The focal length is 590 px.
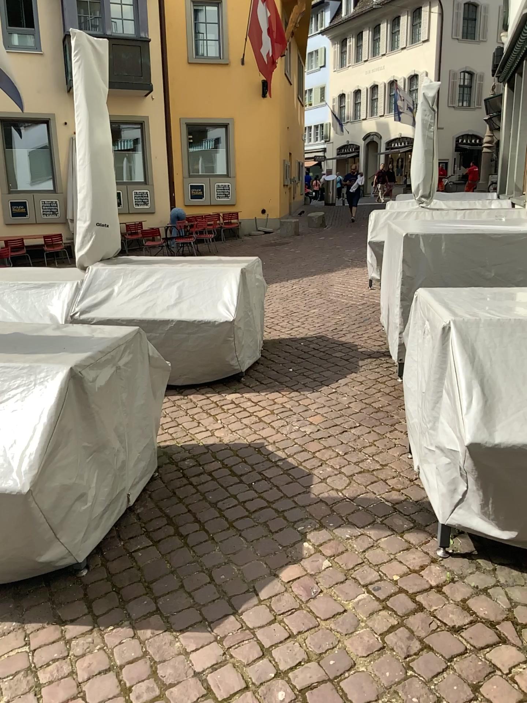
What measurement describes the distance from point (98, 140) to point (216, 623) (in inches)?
145

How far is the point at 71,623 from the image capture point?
2.12 m

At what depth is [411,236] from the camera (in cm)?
403

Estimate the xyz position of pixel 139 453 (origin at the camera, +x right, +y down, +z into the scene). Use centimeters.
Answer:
(-60, 53, 286)

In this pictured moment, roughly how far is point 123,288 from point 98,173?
920 mm

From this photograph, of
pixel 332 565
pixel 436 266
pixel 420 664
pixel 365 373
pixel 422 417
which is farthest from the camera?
pixel 365 373

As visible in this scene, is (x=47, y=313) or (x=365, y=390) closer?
(x=365, y=390)

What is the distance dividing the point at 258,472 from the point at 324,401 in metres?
1.02

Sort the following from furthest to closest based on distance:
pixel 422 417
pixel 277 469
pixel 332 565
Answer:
pixel 277 469, pixel 422 417, pixel 332 565

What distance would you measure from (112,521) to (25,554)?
1.52 feet

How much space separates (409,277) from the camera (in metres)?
4.03

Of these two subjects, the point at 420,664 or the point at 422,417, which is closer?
the point at 420,664

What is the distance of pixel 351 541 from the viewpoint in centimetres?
240

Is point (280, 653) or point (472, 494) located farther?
point (472, 494)

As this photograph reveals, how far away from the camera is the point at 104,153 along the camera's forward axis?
4.51 m

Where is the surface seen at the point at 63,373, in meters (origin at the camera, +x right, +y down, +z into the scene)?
(-0.75, 0.11, 2.22)

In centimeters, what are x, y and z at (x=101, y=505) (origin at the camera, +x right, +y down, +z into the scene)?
(-67, 67, 243)

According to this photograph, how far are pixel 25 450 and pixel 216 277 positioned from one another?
254 centimetres

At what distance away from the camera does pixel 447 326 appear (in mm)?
2184

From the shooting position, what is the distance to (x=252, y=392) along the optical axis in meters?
4.27

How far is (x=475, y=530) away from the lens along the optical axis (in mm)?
2146

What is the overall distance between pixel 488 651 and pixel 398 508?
32.5 inches

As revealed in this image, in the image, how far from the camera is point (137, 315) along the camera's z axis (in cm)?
432
